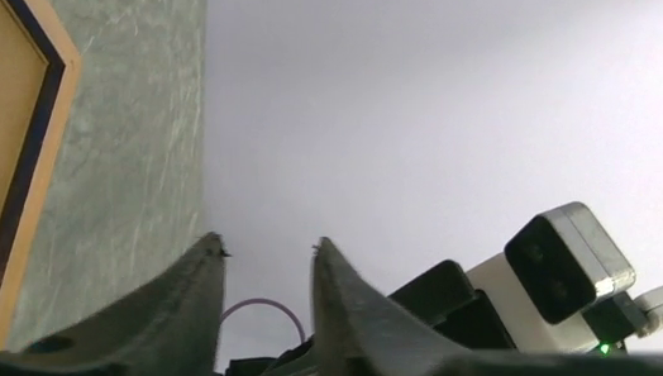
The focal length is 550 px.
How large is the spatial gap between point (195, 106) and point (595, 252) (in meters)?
0.499

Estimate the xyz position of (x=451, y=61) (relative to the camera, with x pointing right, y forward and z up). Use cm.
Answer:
(15.8, 74.0, 16.9)

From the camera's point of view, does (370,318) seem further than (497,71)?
No

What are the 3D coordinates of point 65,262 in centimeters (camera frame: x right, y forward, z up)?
(-16.1, 31.9, -4.5)

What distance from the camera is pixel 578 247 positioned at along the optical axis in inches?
9.19

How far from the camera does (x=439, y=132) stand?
2.473ft

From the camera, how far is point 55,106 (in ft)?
0.842

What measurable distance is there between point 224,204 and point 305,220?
117 mm

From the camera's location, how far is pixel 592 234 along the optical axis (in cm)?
24.0

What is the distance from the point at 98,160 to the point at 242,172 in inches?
15.71

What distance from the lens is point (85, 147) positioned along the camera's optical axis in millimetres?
337

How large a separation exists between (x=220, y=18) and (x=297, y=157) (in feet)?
0.706

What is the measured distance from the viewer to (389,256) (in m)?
0.781

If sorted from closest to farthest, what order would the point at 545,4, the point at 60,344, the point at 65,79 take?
the point at 60,344 → the point at 65,79 → the point at 545,4

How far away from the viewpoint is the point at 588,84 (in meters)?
0.750

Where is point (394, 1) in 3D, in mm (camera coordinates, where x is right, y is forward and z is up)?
(81, 725, 246)

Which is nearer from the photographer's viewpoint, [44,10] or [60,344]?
[60,344]

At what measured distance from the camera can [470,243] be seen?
0.781 m

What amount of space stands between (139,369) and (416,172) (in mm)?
710

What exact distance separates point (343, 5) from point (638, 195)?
479 mm

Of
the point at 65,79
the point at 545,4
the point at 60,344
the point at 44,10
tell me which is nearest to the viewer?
the point at 60,344

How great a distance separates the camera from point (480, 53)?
0.739 metres

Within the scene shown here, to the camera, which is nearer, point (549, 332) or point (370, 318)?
point (370, 318)
